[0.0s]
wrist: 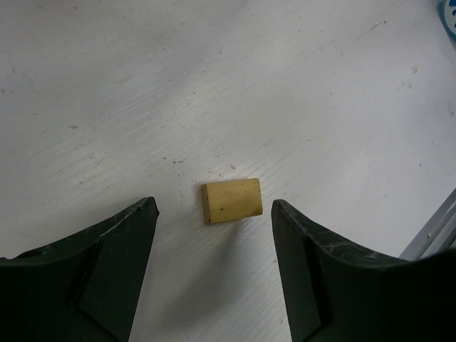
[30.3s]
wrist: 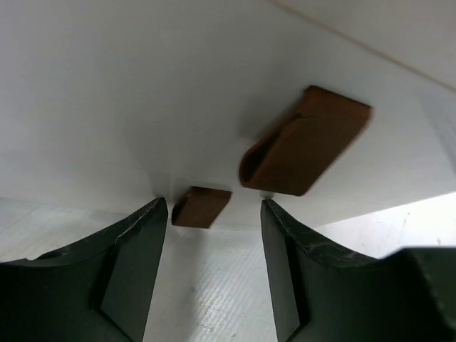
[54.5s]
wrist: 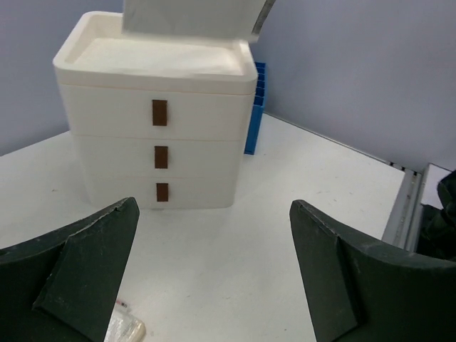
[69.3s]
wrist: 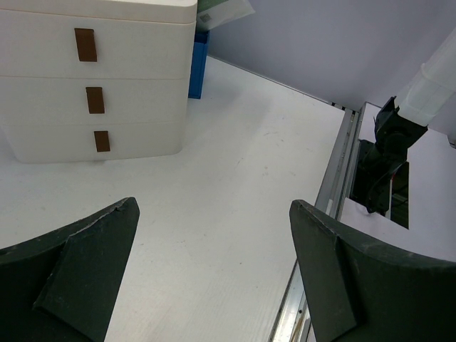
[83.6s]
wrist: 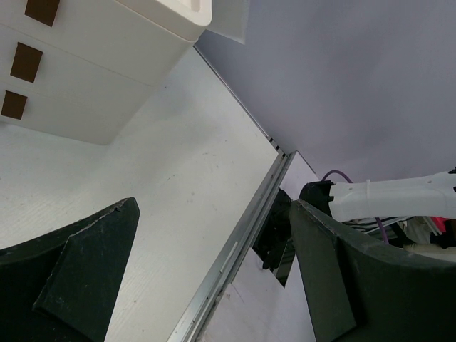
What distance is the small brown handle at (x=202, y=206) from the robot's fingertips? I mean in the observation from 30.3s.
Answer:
Estimated at 1.2 cm.
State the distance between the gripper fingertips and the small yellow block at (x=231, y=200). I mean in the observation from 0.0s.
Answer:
Distance is 1.3 cm.
